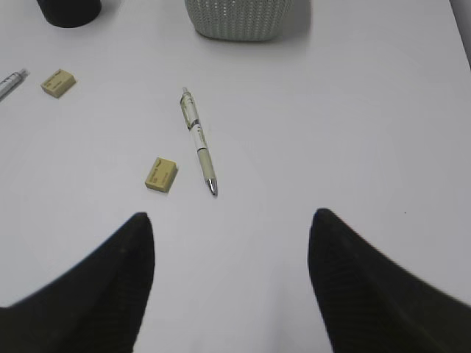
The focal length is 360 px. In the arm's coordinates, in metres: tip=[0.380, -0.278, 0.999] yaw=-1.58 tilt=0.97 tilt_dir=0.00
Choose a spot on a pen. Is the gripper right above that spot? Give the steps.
Pen: pixel (188, 108)
Spot straight below the gripper: (230, 327)
Gap right in the image ≈ -0.047 m
Gap up in the image ≈ 0.231 m
Image right, in the arm's axes = (cos(yaw), sin(yaw)) = (cos(-1.58), sin(-1.58)) = (-0.009, -1.000)
Image up, in the arm's axes = (-sin(yaw), cos(yaw)) = (1.000, -0.009)
Move = gap right × image right + gap up × image up = -0.047 × (-0.009, -1.000) + 0.231 × (1.000, -0.009) = (0.231, 0.045) m
New position = tip + move = (0.380, -0.278) + (0.231, 0.045) = (0.611, -0.233) m
Distance to move = √(0.231² + 0.045²) = 0.235 m
Lined up (within 0.02 m)? 0.235 ≥ 0.02, so no
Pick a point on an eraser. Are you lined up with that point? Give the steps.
Eraser: pixel (61, 81)
Spot straight below the gripper: (230, 327)
Gap right in the image ≈ -0.196 m
Gap up in the image ≈ 0.266 m
Image right, in the arm's axes = (cos(yaw), sin(yaw)) = (cos(-1.58), sin(-1.58)) = (-0.009, -1.000)
Image up, in the arm's axes = (-sin(yaw), cos(yaw)) = (1.000, -0.009)
Move = gap right × image right + gap up × image up = -0.196 × (-0.009, -1.000) + 0.266 × (1.000, -0.009) = (0.268, 0.194) m
New position = tip + move = (0.380, -0.278) + (0.268, 0.194) = (0.648, -0.084) m
Distance to move = √(0.268² + 0.194²) = 0.331 m
Lined up (within 0.02 m)? 0.331 ≥ 0.02, so no
